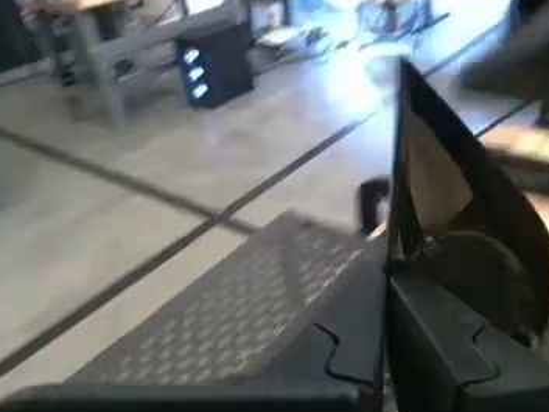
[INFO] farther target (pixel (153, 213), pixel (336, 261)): pixel (153, 213)
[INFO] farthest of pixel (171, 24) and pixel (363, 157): pixel (171, 24)
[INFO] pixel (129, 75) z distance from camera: 3.70 m
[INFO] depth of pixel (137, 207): 2.56 m
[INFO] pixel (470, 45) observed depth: 3.72 m
